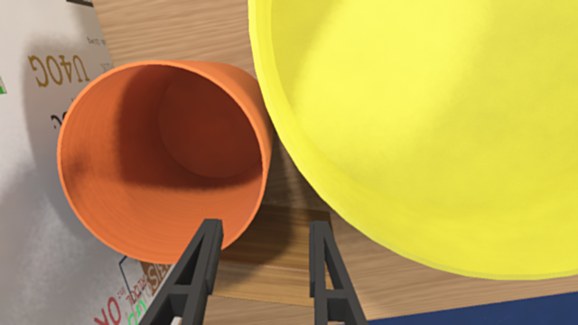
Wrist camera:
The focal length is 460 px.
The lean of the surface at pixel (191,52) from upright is 90 degrees.
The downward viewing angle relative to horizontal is 76 degrees.
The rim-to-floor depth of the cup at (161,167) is 12.5 cm.
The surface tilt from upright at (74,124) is 1 degree.
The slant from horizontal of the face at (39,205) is 90 degrees.
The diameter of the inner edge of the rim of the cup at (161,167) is 8.4 cm.
